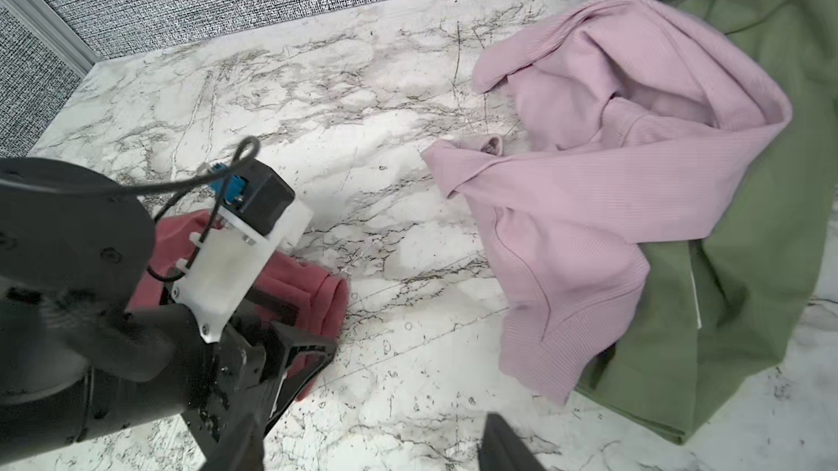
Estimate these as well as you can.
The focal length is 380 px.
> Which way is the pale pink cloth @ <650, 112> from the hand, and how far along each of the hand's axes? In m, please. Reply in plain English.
Estimate: 0.161 m to the right, 0.042 m up and 0.156 m forward.
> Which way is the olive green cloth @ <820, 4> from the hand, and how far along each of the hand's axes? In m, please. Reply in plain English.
Estimate: 0.208 m to the right, 0.092 m up and 0.134 m forward.
